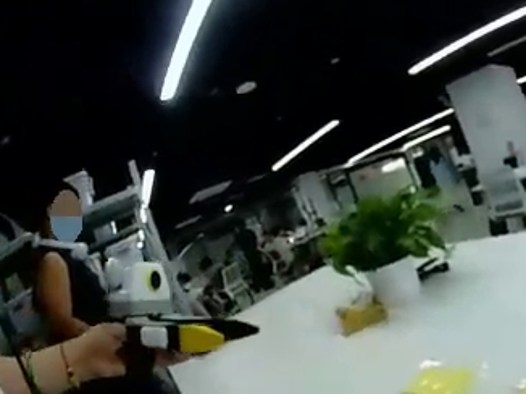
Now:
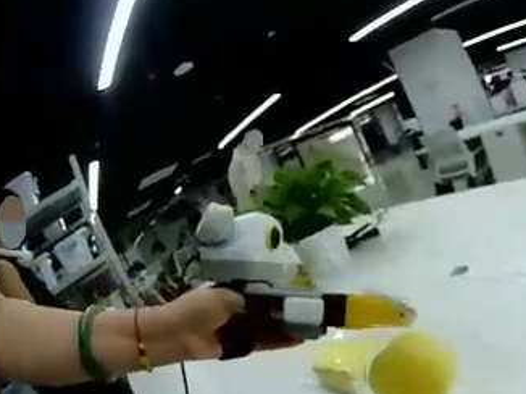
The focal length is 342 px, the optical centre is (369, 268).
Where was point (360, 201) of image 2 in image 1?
[435, 234]
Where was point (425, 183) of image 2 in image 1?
[479, 219]
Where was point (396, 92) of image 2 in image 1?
[451, 127]
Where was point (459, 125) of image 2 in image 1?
[513, 163]
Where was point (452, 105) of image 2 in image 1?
[506, 142]
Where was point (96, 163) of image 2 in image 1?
[151, 173]
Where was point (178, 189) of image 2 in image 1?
[228, 207]
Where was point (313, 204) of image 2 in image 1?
[392, 233]
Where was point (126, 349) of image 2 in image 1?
moved
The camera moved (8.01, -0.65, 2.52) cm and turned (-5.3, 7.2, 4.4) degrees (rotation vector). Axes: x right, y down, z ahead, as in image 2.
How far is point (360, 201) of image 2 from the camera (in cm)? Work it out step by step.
In image 1: (435, 234)
Lens distortion: small
With the camera's turn undone = (435, 234) rotated by (5.3, -7.2, -4.4) degrees = (388, 199)
Shift in x = 388 - 360 = 28 px
Pixels from centre = 388 - 369 = 19 px
Depth = (focal length * move right - pixels from centre * move ahead) / shift = (342 * 8.01 - 19 * 2.52) / 28 = (2739.42 - 47.88) / 28 = 2691.54 / 28 = 96.1 cm
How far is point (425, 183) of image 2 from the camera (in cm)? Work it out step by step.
In image 1: (479, 219)
Lens distortion: small
With the camera's turn undone = (479, 219) rotated by (5.3, -7.2, -4.4) degrees = (430, 182)
Shift in x = 430 - 425 = 5 px, too small to triangulate
Depth ~ 544.0 cm
